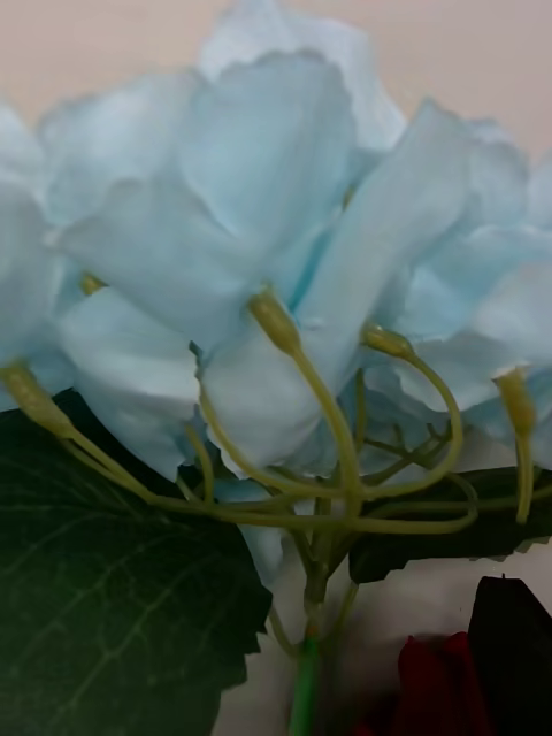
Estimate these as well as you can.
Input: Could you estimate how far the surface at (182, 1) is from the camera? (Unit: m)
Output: I'd estimate 0.145 meters.
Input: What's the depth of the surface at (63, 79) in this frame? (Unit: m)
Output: Somewhere near 0.141 meters.
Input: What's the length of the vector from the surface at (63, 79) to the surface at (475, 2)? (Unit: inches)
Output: Just about 5.6 inches.
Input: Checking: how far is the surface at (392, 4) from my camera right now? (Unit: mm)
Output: Roughly 152 millimeters from the viewpoint.
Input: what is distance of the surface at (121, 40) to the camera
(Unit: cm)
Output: The surface at (121, 40) sits about 14.3 centimeters away.
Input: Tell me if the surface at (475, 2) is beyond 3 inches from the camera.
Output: Yes
